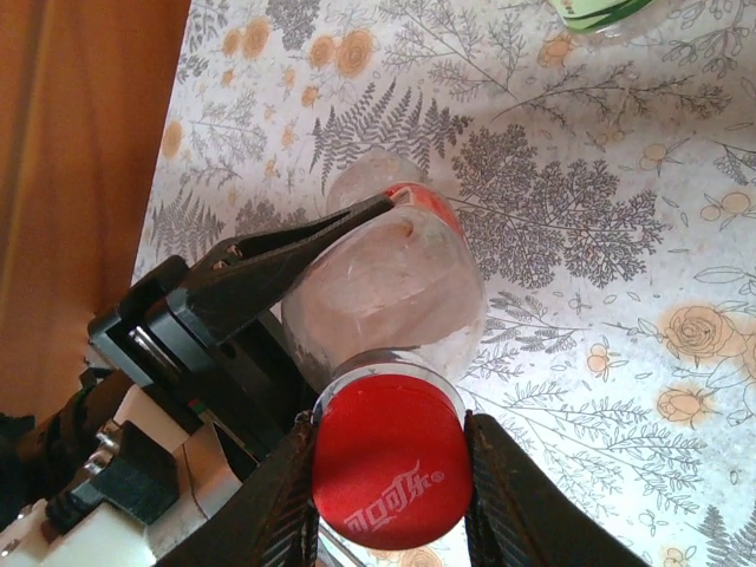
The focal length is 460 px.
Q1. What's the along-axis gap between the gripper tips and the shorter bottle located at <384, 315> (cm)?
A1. 4.5 centimetres forward.

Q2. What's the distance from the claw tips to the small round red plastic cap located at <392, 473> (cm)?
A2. It measures 1.5 centimetres.

